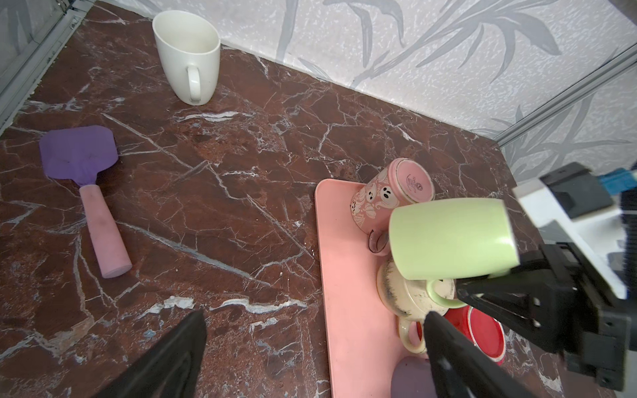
If the gripper were lined up over the white mug located at (x=186, y=36) but meant to reach the pink mug located at (x=401, y=185), which way should it shift in the image, right or left?
Answer:
Right
To get the white mug located at (x=186, y=36) out of the picture by the shortest sideways route, do I slide it right or left?
Answer:
Left
